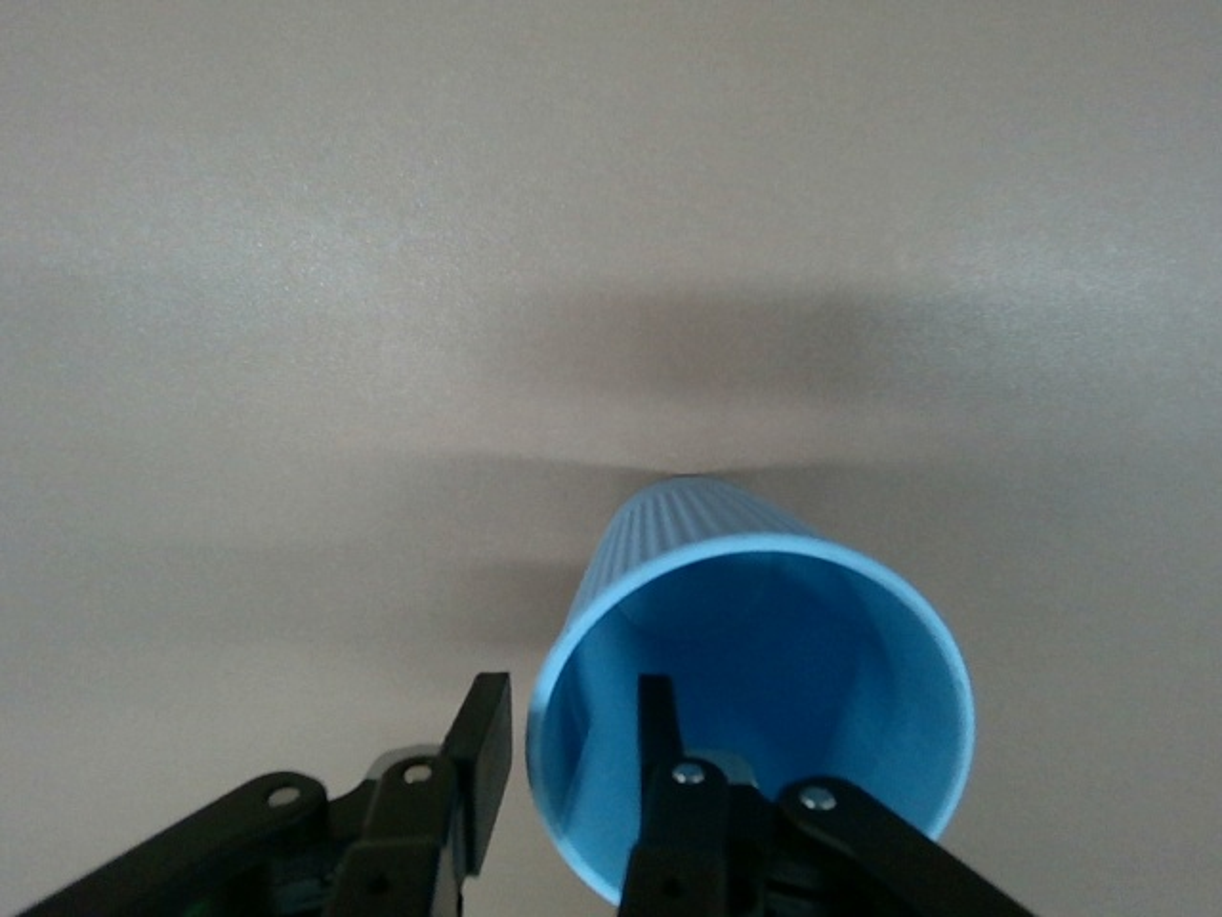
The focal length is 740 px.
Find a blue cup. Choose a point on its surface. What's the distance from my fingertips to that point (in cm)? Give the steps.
Where the fingertips would meet: at (570, 746), depth ≈ 16.4 cm
Blue cup: at (812, 667), depth ≈ 18.8 cm
Ahead = object depth − fingertip depth = 18.8 − 16.4 = 2.4 cm
Right of the fingertips ≈ 6.0 cm
Down from the fingertips ≈ -1.1 cm
Total distance = √(ahead² + right² + down²) = √(2.4² + 6.0² + (-1.1)²) = 6.6 cm
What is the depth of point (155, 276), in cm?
21.3
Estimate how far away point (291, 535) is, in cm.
23.0
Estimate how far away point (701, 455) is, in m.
0.228
